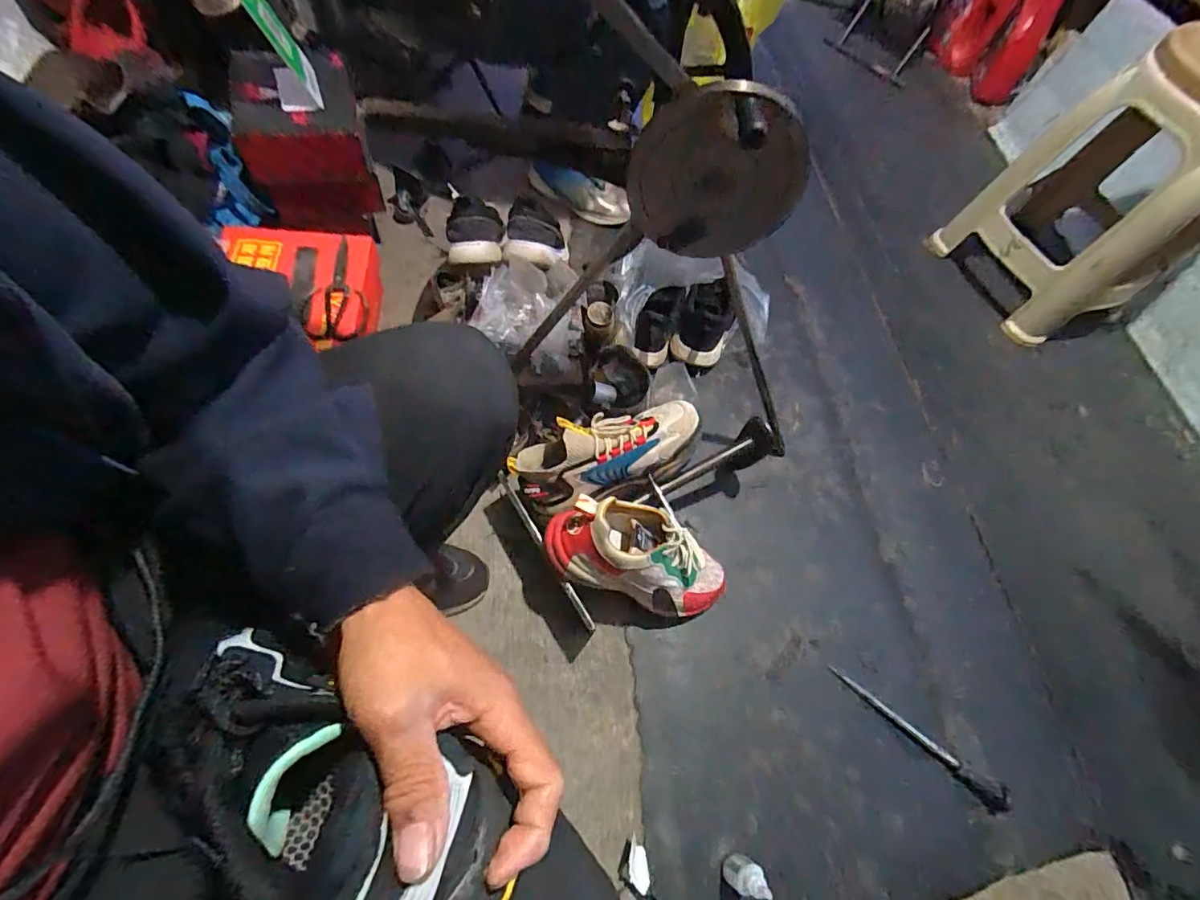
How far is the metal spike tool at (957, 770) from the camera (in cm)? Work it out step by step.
Edge pixels: (833, 666), (1001, 812)
Actual size across the view ≈ 30.5 cm
Size in pixels = √((1001 − 833)² + (812 − 666)²) = 223 px
Focal length ≈ 520 px
Depth = focal length × actual size / size in pixels = 520 × 30.5 / 223 = 71.1 cm
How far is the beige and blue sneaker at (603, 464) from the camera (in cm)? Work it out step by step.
Edge pixels: (516, 477), (700, 417)
Actual size across the view ≈ 25.9 cm
Size in pixels = √((700 − 516)² + (477 − 417)²) = 194 px
Depth = focal length × actual size / size in pixels = 520 × 25.9 / 194 = 69.4 cm
